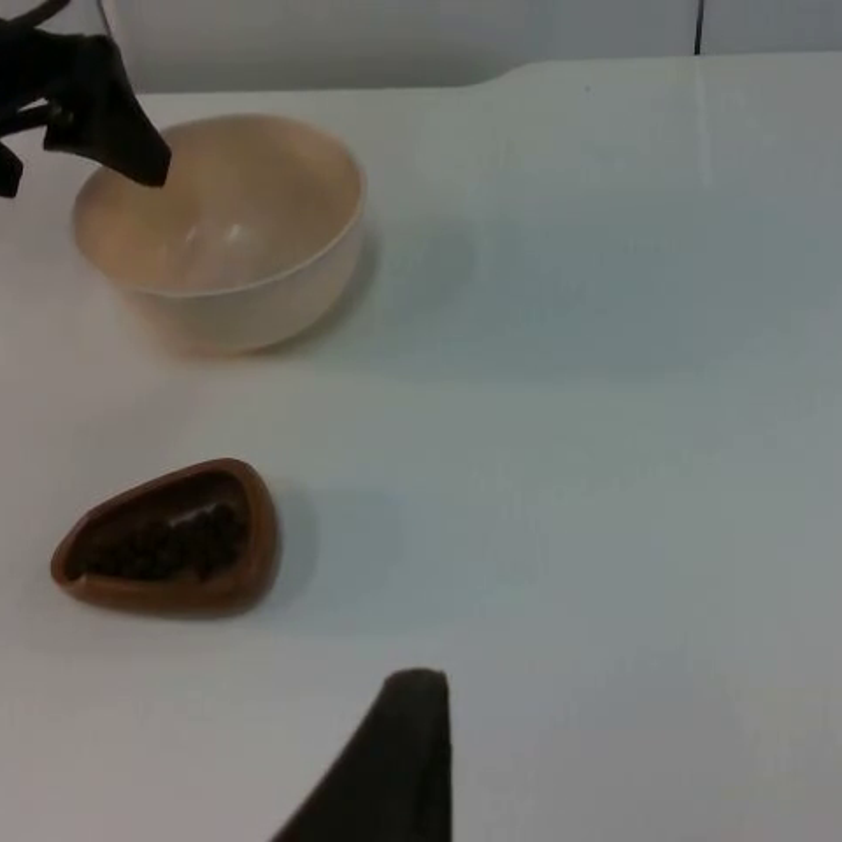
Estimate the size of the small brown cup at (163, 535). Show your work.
Real size ~ 9.2 cm
Opposite edges: (67, 535), (276, 535)
Size in the image = 276 - 67 = 209 px
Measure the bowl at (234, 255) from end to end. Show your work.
Real size ~ 13.7 cm
Opposite edges: (126, 296), (352, 159)
Size in the image = sqrt((352 - 126)**2 + (296 - 159)**2) = 264 px
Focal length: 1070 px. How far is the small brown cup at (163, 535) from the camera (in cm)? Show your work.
Depth = focal length * real size / size in the image = 1070 * 9.2 / 209 = 47.1 cm
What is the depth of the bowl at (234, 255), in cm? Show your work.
Depth = focal length * real size / size in the image = 1070 * 13.7 / 264 = 55.5 cm
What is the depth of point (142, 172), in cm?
49.6
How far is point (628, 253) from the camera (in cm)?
59.9
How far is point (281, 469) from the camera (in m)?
0.512
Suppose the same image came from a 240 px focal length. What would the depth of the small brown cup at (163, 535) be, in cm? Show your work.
Depth = focal length * real size / size in the image = 240 * 9.2 / 209 = 10.6 cm
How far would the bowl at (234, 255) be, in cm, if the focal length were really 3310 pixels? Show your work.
Depth = focal length * real size / size in the image = 3310 * 13.7 / 264 = 171.8 cm
